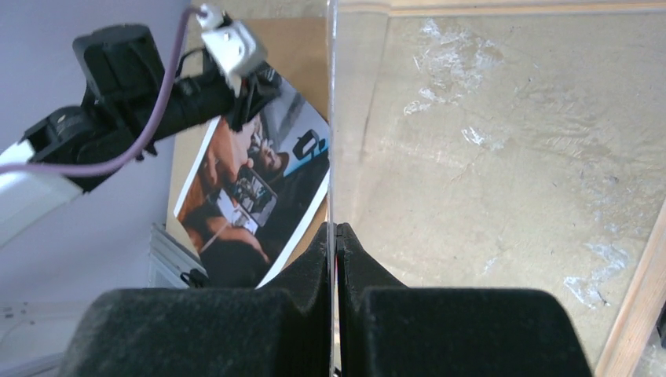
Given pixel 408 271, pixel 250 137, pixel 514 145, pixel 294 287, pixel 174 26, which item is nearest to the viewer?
pixel 294 287

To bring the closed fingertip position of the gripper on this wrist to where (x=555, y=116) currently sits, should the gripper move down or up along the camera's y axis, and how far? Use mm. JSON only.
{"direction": "up", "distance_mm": 86}

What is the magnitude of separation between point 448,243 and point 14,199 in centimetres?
43.0

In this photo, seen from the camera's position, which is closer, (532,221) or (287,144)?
(532,221)

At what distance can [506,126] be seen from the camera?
334 millimetres

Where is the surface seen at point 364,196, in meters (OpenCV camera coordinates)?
(0.032, 0.003, 0.441)

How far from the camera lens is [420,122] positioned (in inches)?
15.31

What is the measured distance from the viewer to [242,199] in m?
0.60

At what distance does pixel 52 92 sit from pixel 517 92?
2.394ft

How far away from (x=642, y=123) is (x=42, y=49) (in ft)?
2.69

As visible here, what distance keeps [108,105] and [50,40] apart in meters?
0.39

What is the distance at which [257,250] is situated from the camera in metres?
0.58

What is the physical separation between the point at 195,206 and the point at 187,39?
0.34m

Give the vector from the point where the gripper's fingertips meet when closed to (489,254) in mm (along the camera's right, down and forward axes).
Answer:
(157, 46, 200)

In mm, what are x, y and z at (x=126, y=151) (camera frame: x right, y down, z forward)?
(-222, -44, 353)

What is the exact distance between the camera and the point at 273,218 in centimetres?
54.8

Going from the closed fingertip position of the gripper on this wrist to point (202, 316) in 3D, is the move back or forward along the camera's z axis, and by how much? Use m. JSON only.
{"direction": "back", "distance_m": 0.118}

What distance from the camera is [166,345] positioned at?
0.03 m

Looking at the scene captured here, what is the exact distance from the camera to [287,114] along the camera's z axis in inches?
20.30

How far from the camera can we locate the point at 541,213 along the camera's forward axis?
0.32m

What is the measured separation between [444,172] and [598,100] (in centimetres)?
14.7

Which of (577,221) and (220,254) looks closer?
(577,221)

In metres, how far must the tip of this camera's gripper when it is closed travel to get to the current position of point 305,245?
0.37

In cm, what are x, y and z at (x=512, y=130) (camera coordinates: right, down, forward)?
(16.9, -6.2, 33.1)

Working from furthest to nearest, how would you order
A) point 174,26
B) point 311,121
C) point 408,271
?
point 174,26 → point 311,121 → point 408,271

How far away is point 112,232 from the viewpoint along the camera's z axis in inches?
29.39

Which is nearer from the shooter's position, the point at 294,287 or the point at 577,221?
the point at 294,287
